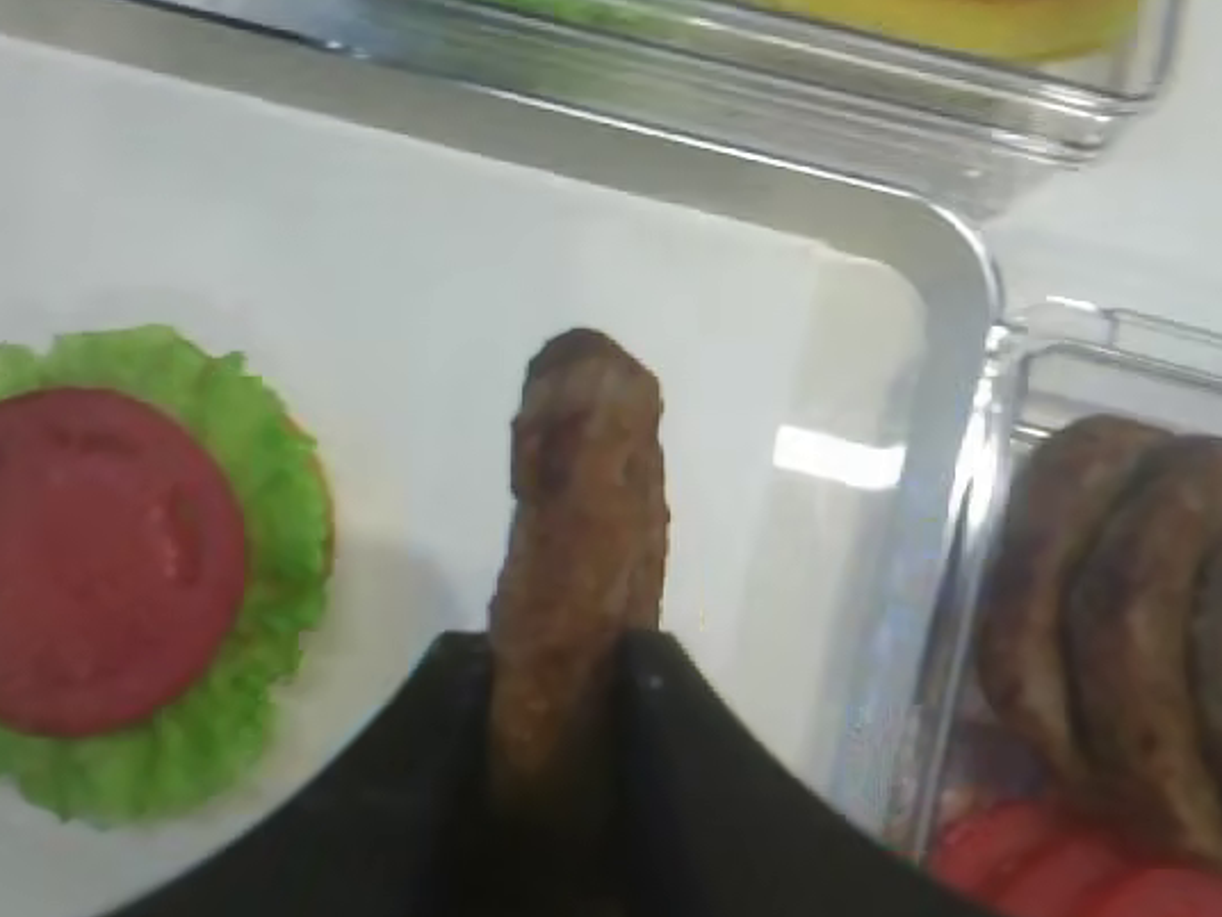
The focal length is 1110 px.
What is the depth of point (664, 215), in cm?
29.9
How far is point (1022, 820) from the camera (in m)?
0.25
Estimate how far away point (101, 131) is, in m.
0.30
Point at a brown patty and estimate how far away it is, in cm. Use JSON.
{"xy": [1129, 612], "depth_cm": 21.9}
